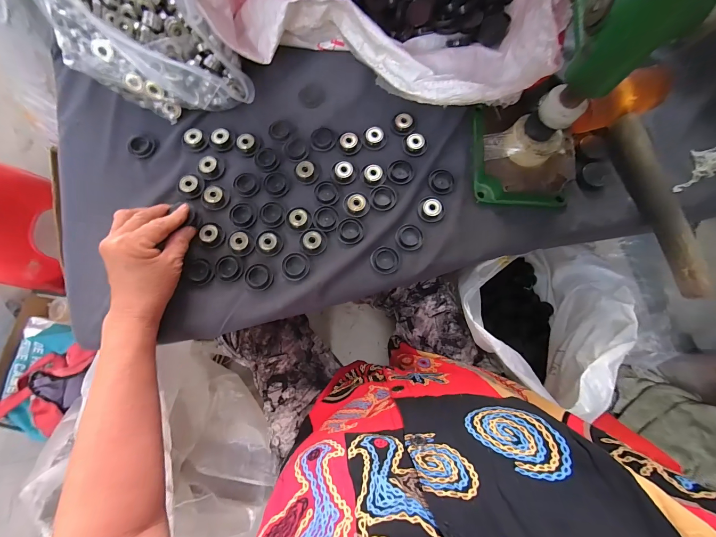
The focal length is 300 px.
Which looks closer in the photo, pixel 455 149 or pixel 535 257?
pixel 455 149

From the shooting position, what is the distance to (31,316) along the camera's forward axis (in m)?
0.752

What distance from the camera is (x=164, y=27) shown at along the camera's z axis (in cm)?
37.3

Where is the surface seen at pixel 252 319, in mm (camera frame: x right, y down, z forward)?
(-124, 61, 357)

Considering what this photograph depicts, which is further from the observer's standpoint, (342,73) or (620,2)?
(342,73)

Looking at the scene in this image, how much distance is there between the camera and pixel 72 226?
0.384 m

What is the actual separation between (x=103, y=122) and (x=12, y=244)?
55.0 cm

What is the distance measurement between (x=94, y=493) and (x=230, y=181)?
335 millimetres

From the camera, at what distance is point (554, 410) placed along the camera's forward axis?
313mm

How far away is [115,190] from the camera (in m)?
0.393

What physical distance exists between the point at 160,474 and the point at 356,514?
225 millimetres

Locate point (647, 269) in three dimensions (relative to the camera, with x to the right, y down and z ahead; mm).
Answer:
(672, 2, 700)

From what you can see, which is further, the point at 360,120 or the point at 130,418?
the point at 360,120

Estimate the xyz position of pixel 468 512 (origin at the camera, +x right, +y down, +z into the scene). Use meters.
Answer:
(0.069, 0.151, 0.187)

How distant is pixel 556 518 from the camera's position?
181mm

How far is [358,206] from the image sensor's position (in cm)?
37.9

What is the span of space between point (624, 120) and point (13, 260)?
1.194 m

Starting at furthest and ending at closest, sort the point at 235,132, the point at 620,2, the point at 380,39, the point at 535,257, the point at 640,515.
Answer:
the point at 535,257 → the point at 235,132 → the point at 380,39 → the point at 620,2 → the point at 640,515

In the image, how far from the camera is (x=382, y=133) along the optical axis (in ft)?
1.306

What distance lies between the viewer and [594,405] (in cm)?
38.3

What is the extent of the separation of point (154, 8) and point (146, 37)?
0.047m

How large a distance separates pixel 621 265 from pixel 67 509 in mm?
1039

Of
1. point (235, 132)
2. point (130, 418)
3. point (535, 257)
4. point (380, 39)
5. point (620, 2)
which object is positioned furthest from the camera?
point (535, 257)
